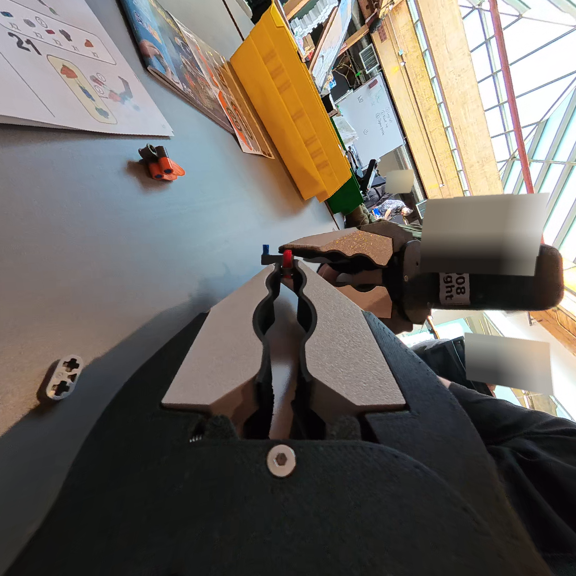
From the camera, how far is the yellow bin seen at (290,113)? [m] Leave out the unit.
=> 0.436
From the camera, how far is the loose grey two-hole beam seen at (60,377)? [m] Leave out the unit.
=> 0.087
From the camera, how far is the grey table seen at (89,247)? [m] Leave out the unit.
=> 0.115
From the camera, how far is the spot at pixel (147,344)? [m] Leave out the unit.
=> 0.121
